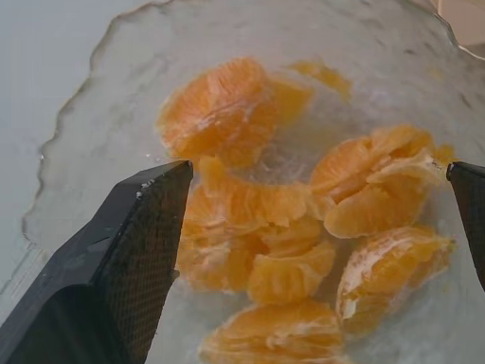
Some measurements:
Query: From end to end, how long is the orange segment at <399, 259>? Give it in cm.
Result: It measures roughly 4.8 cm.
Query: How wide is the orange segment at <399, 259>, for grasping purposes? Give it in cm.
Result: Around 2.7 cm across.
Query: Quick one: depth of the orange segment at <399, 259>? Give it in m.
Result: That's 0.140 m.
